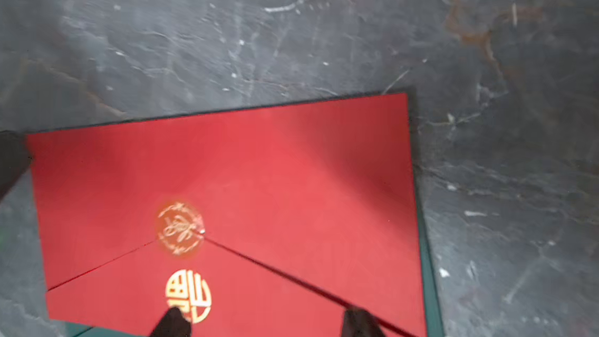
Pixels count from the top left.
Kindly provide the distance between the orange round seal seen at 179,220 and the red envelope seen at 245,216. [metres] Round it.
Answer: approximately 0.04 metres
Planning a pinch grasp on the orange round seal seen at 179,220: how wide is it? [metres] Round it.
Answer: approximately 0.03 metres
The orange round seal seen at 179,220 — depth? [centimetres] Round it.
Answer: approximately 18 centimetres
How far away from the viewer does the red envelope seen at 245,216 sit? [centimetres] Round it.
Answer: approximately 17 centimetres
